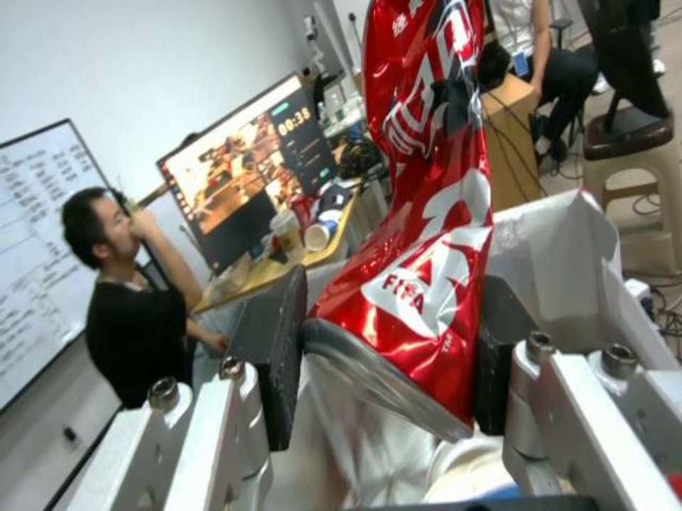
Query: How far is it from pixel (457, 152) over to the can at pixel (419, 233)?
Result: 2.0 cm.
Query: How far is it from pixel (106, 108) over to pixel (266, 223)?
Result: 192.6 cm.
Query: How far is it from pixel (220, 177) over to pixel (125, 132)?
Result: 181.2 cm.
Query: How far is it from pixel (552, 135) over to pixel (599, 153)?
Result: 103.6 cm.
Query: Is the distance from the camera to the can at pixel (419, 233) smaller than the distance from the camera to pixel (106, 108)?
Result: Yes.
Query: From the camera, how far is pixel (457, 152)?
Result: 9.5 cm.
